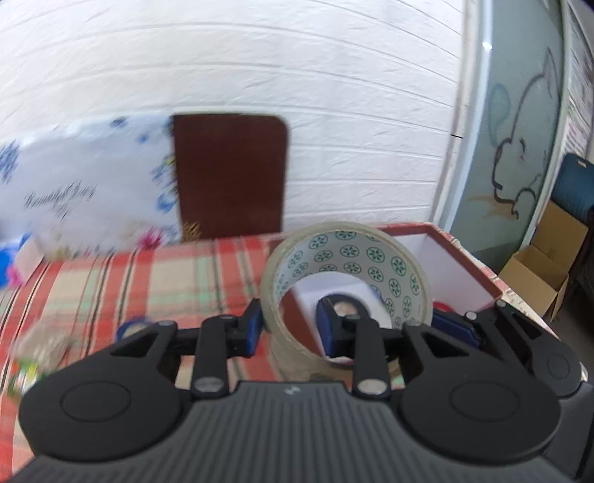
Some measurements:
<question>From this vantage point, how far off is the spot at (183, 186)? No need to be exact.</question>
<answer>46cm.</answer>
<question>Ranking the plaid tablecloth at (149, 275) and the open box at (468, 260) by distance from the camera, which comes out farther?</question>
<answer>The plaid tablecloth.</answer>
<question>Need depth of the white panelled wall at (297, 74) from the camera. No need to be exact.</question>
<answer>45cm.</answer>
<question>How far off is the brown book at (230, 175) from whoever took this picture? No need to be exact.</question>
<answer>48cm.</answer>
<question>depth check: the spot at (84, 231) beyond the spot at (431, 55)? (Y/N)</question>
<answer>N.</answer>
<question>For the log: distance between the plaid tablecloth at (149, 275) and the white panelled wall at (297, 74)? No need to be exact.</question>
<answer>44cm.</answer>
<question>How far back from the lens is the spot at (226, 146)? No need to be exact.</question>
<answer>45cm.</answer>
